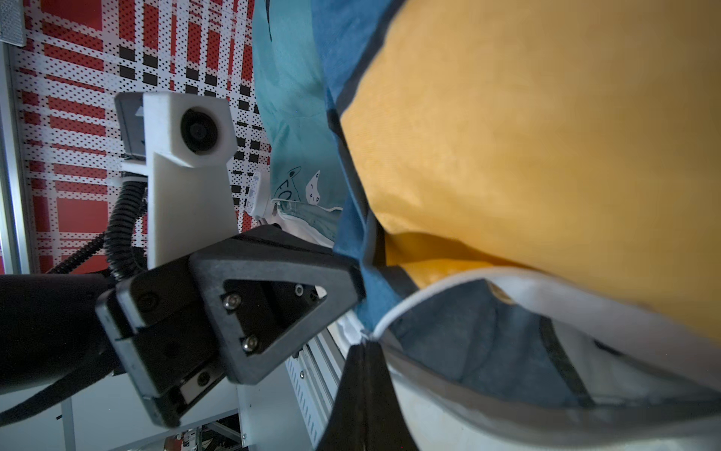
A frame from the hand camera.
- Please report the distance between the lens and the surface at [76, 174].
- About 47.9cm.
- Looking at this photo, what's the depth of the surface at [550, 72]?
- Somewhere near 4.6cm.
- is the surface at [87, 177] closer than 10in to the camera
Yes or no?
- no
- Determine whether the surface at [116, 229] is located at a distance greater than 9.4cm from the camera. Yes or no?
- yes
